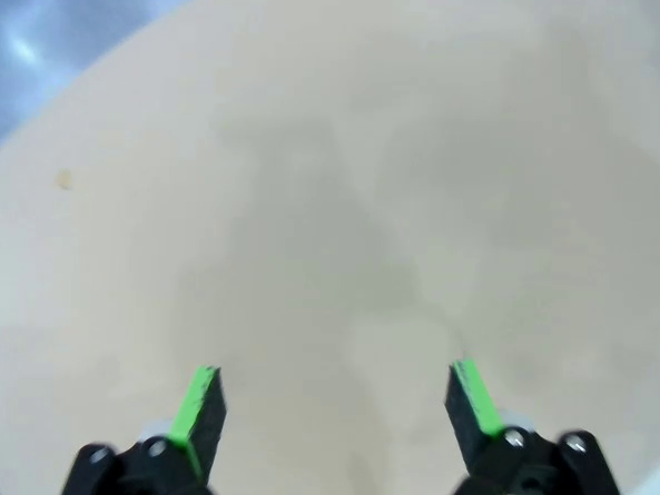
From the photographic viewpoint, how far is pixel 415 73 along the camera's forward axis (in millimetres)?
291

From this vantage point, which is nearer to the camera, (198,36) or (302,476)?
(302,476)

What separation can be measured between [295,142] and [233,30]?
126 mm

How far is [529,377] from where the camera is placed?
0.835 feet

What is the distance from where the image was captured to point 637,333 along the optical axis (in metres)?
0.25

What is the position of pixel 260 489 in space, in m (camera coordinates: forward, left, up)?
(0.250, 0.050, -0.173)

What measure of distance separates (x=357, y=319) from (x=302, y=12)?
25.6 cm

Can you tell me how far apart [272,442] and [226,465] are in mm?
40

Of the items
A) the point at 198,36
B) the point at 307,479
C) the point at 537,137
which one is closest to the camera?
the point at 307,479

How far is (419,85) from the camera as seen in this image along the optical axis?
0.949ft

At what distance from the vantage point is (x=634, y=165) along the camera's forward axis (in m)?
0.27

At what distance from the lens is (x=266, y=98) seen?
0.29m

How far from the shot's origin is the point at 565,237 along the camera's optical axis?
0.878 ft

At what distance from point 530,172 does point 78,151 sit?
14.55 inches

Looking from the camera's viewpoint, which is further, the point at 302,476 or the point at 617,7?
the point at 617,7

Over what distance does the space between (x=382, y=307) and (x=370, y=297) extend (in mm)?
11

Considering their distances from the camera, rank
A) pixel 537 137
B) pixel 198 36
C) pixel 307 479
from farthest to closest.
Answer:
pixel 198 36, pixel 537 137, pixel 307 479

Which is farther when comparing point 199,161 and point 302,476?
point 199,161

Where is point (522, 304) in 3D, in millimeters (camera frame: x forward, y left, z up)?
(262, -137, -40)

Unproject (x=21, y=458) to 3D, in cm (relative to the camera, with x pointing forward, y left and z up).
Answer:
(25.5, 28.6, -19.1)

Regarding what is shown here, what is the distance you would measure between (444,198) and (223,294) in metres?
0.17

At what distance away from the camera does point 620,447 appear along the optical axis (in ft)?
0.79

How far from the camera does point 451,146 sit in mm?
281
